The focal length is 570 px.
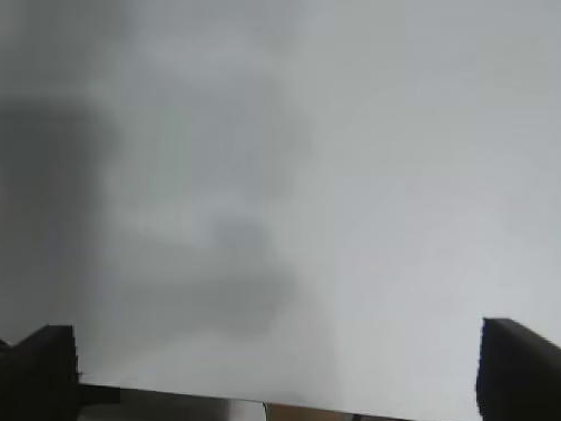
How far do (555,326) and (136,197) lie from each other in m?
0.214

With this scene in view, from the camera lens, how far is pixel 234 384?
0.279 meters

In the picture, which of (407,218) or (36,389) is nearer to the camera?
(36,389)

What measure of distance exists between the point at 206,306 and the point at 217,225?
0.134 feet

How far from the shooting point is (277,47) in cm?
28.3

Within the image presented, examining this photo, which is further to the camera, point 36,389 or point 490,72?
point 490,72

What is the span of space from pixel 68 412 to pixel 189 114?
189 mm

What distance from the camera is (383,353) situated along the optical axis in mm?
279

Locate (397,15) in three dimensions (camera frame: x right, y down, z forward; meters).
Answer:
(0.057, -0.096, 0.283)

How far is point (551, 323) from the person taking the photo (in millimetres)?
280

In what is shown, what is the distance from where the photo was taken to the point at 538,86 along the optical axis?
0.927 feet

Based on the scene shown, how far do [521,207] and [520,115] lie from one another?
0.045 metres

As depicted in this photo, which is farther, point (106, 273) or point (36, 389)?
point (106, 273)

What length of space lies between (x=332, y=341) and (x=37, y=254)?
0.501 ft

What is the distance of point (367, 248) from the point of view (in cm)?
28.1

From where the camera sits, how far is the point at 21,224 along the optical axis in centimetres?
28.2

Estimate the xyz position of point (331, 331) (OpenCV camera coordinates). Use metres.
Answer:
(0.025, 0.059, 0.279)

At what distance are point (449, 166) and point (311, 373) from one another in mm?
122

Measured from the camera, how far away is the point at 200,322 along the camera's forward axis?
0.280 m

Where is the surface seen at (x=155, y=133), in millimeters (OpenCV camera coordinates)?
(-62, -39, 282)

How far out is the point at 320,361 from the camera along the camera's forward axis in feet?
0.915
